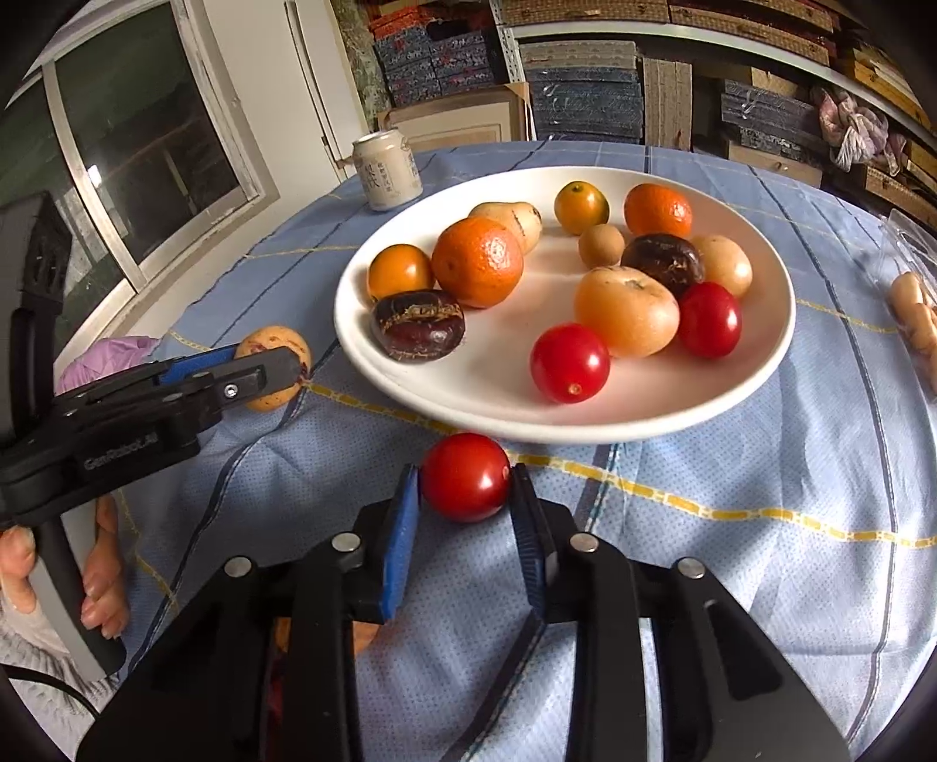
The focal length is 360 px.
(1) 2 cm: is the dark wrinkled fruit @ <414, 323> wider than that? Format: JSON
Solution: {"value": true}
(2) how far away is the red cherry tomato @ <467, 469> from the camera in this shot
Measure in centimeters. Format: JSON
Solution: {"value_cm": 11}
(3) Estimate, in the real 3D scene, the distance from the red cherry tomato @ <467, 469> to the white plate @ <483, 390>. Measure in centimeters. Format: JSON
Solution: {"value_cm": 5}
